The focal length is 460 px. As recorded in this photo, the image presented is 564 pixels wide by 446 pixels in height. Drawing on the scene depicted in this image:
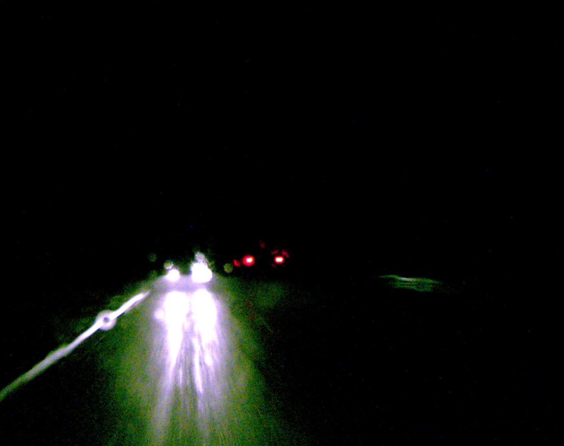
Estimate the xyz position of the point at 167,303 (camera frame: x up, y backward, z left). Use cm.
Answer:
(-294, -1632, 415)

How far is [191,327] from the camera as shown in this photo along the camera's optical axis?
10.3 metres

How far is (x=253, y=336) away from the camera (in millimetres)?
9213

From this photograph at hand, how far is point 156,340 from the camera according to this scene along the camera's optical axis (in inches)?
353

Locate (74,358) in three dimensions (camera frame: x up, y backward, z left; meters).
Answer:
(-2.31, -7.25, 3.52)

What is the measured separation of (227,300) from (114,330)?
21.4 feet

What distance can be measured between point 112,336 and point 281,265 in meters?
14.2

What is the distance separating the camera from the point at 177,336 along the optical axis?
9318 mm

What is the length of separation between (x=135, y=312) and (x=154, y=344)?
17.7ft

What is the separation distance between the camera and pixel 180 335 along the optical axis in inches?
373

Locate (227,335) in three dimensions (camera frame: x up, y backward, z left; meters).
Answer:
(-2.29, -9.24, 1.08)

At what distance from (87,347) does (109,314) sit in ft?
13.6

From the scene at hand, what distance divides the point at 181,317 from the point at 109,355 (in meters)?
4.64

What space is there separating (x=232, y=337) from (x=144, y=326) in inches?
111

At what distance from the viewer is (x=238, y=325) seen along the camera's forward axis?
1056cm

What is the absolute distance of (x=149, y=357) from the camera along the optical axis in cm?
740

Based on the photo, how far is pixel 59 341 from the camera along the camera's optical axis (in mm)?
7415

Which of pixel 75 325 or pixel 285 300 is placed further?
pixel 285 300

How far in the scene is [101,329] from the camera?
399 inches
